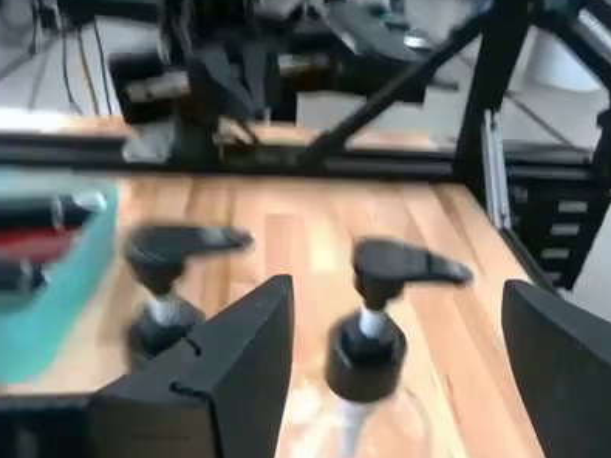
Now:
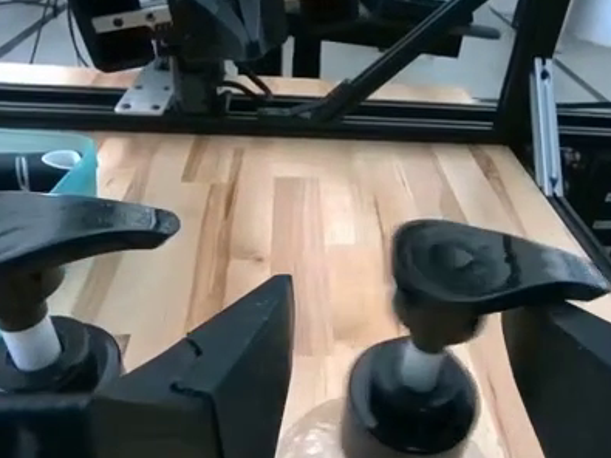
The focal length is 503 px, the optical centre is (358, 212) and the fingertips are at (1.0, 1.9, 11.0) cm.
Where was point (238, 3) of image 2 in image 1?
[246, 80]
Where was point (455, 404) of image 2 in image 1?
[393, 344]
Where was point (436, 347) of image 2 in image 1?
[378, 305]
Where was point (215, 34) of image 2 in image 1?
[226, 102]
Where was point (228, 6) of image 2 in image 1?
[238, 83]
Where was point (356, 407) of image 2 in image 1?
[335, 352]
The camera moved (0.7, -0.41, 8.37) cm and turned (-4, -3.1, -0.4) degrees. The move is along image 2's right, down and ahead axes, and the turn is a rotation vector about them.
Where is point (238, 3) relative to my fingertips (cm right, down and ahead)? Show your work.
Same point in image 1: (246, 80)
Lens distortion: small
Corrected for the turn = (246, 80) rotated by (4, 3.1, 0.4) degrees = (273, 43)
Shift in y = 43 - 3 = 40 px
Pixels from centre = 43 - 212 = -169 px
Depth = (focal length * move down - pixels from centre * move ahead) / shift = (503 * (-0.41) - (-169) * 8.37) / 40 = (-206.23 - (-1414.53)) / 40 = 1208.3 / 40 = 30.2 cm
Right of the camera = (x - centre x) * depth / focal length = (238 - 358) * 30.2 / 503 = -7.2 cm
Down from the camera = (y - centre y) * depth / focal length = (3 - 212) * 30.2 / 503 = -12.5 cm
Offset = (right, down, depth) - fingertips = (-7.2, -12.5, 30.2) - (1.0, 1.9, 11.0) = (-8.2, -14.4, 19.2) cm
Is that point where the fingertips would close? no
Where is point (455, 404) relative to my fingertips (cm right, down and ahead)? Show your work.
Same point in image 1: (393, 344)
Lens distortion: small
Corrected for the turn = (393, 344) rotated by (4, 3.1, 0.4) degrees = (419, 308)
Shift in y = 308 - 404 = -96 px
Pixels from centre = 308 - 212 = 96 px
Depth = (focal length * move down - pixels from centre * move ahead) / shift = (503 * (-0.41) - 96 * 8.37) / (-96) = (-206.23 - 803.52) / (-96) = -1009.75 / (-96) = 10.5 cm
Right of the camera = (x - centre x) * depth / focal length = (455 - 358) * 10.5 / 503 = 2.0 cm
Down from the camera = (y - centre y) * depth / focal length = (404 - 212) * 10.5 / 503 = 4.0 cm
Offset = (right, down, depth) - fingertips = (2.0, 4.0, 10.5) - (1.0, 1.9, 11.0) = (1.0, 2.1, -0.5) cm
Is that point where the fingertips would close? no
